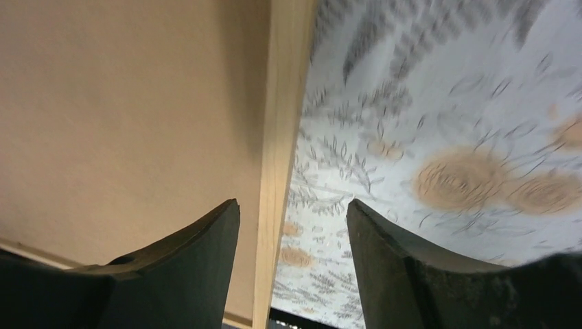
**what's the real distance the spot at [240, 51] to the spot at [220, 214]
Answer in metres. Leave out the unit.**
0.073

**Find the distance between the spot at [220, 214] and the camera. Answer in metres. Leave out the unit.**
0.114

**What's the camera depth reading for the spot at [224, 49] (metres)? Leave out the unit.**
0.133

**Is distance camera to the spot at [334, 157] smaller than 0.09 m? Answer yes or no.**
no

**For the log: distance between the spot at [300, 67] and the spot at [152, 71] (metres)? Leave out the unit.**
0.079

